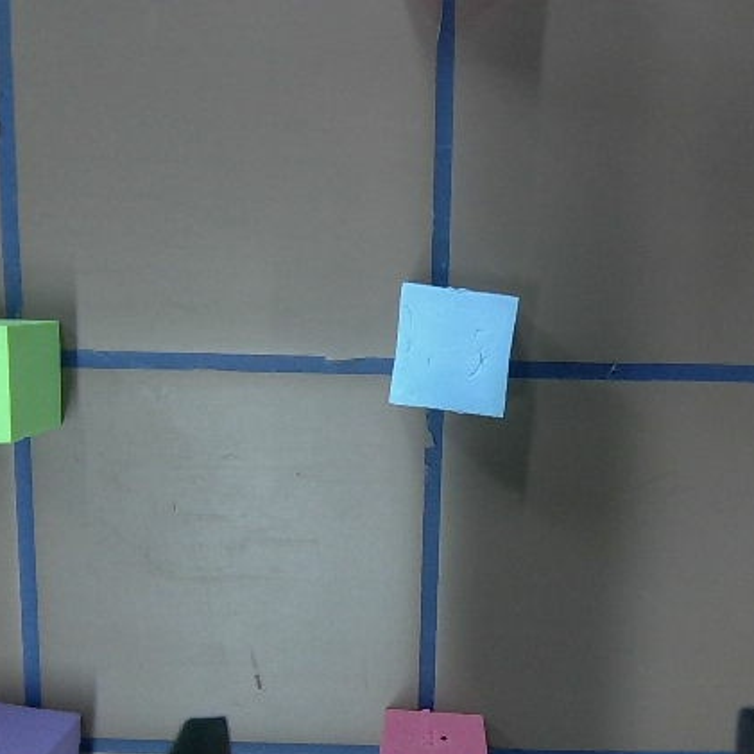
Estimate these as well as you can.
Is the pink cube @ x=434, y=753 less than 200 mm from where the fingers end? no
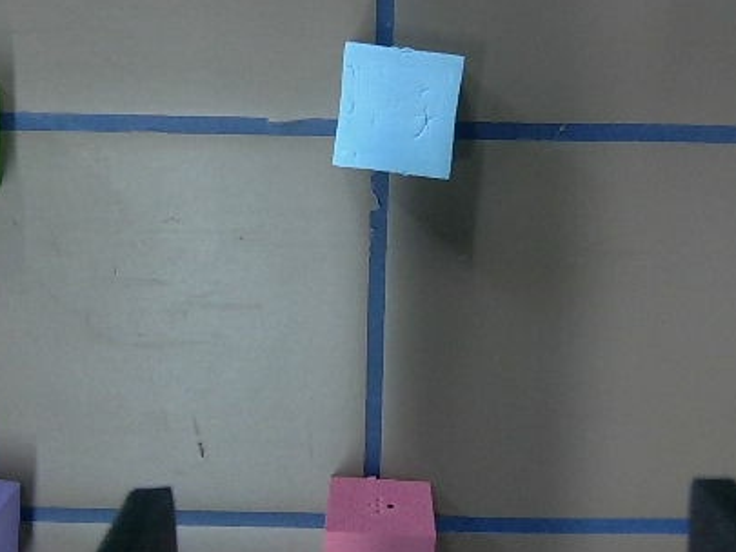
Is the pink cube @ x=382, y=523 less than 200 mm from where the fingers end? no
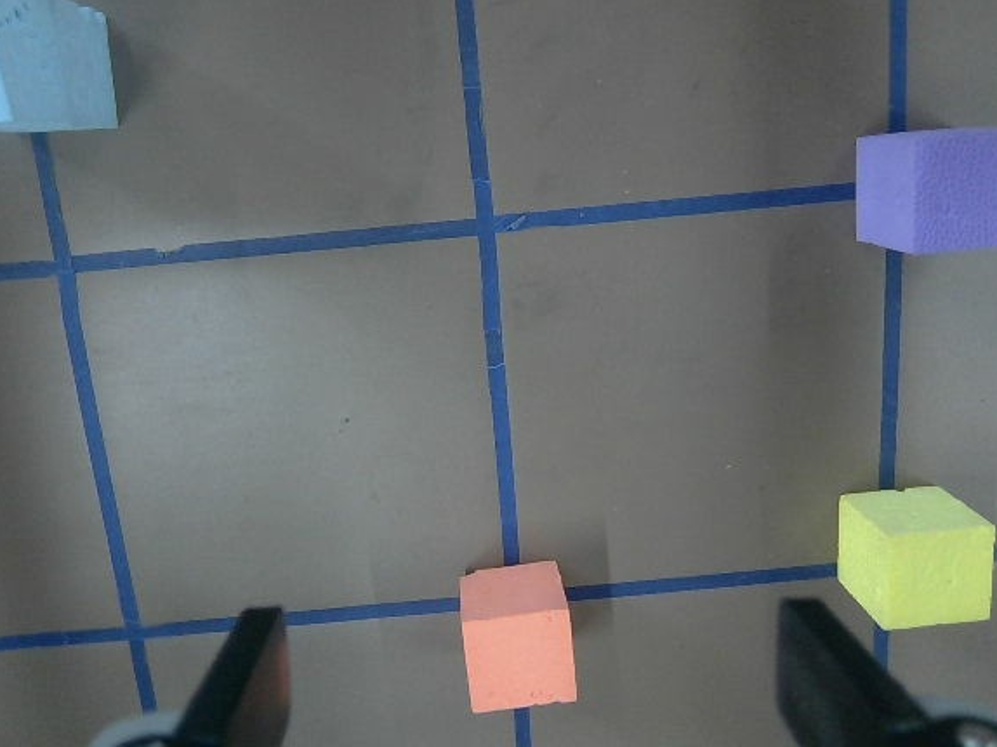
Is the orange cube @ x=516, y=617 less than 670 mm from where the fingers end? yes
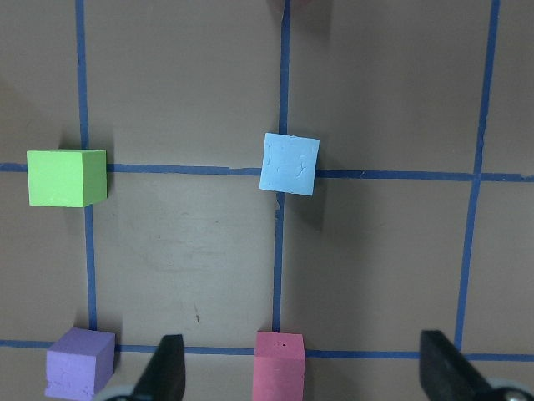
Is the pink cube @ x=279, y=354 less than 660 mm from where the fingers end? yes
